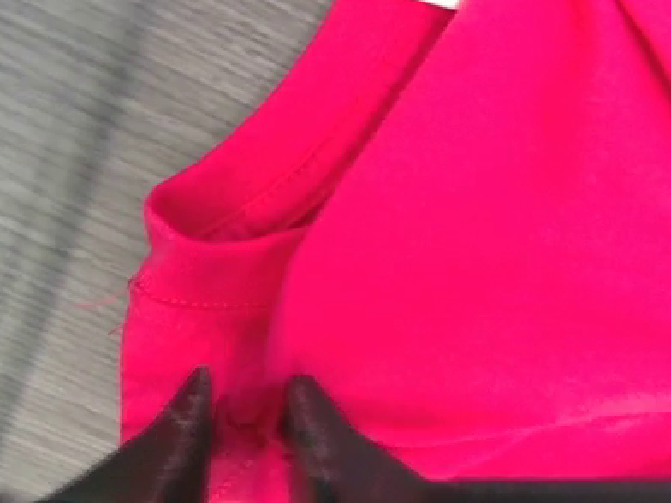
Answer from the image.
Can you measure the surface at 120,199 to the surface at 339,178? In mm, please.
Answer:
55 mm
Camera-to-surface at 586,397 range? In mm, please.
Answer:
163 mm
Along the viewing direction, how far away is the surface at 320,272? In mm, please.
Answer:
159 mm
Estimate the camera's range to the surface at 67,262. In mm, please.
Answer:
165 mm
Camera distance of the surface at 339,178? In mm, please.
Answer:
165 mm
